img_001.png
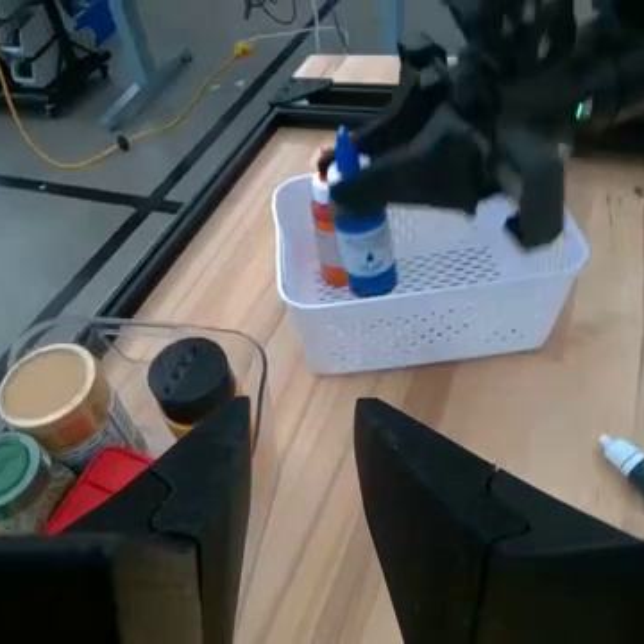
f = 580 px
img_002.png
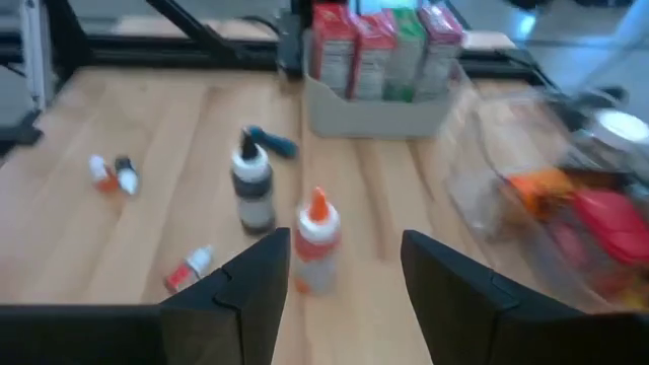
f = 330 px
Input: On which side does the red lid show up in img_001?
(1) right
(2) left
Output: 2
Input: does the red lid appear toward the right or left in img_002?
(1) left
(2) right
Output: 2
